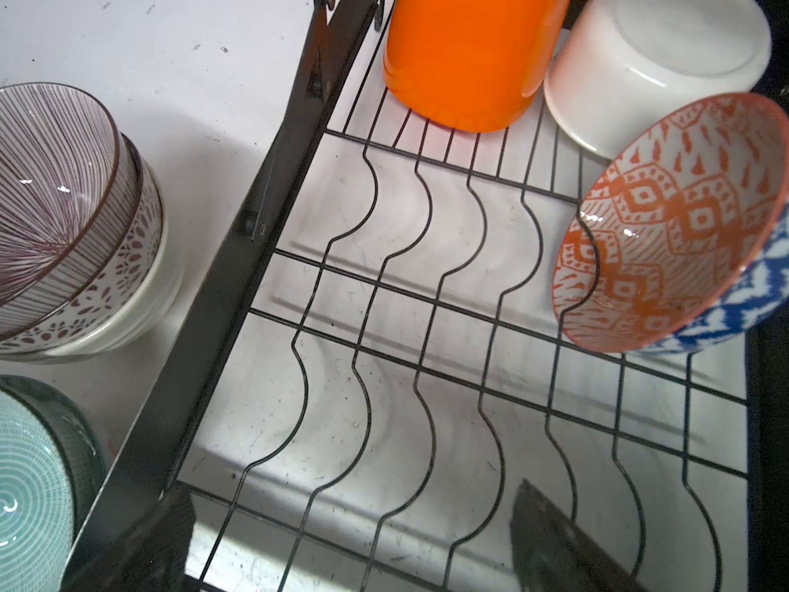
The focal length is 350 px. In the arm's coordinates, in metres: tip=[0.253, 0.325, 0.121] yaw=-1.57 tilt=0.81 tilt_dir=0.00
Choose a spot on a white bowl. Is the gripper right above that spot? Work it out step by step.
White bowl: at (654, 51)
Spot straight below the gripper: (348, 470)
Error right in the picture: about 0.170 m
Error up in the picture: about 0.203 m
Picture right, in the arm's axes = (cos(yaw), sin(yaw)) = (cos(-1.57), sin(-1.57)) = (0.001, -1.000)
Picture up, in the arm's axes = (-sin(yaw), cos(yaw)) = (1.000, 0.001)
Move = error right * picture right + error up * picture up = 0.170 * (0.001, -1.000) + 0.203 * (1.000, 0.001) = (0.203, -0.170) m
New position = tip + move = (0.253, 0.325) + (0.203, -0.170) = (0.456, 0.155) m
Distance to move = sqrt(0.203^2 + (-0.170)^2) = 0.265 m
Lined up (within 0.02 m)? 0.265 >= 0.02, so no
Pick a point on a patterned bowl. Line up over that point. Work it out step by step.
Patterned bowl: at (683, 262)
Spot straight below the gripper: (348, 470)
Error right in the picture: about 0.186 m
Error up in the picture: about 0.100 m
Picture right, in the arm's axes = (cos(yaw), sin(yaw)) = (cos(-1.57), sin(-1.57)) = (0.001, -1.000)
Picture up, in the arm's axes = (-sin(yaw), cos(yaw)) = (1.000, 0.001)
Move = error right * picture right + error up * picture up = 0.186 * (0.001, -1.000) + 0.100 * (1.000, 0.001) = (0.100, -0.186) m
New position = tip + move = (0.253, 0.325) + (0.100, -0.186) = (0.353, 0.139) m
Distance to move = sqrt(0.100^2 + (-0.186)^2) = 0.211 m
Lined up already (within 0.02 m)? 0.211 >= 0.02, so no
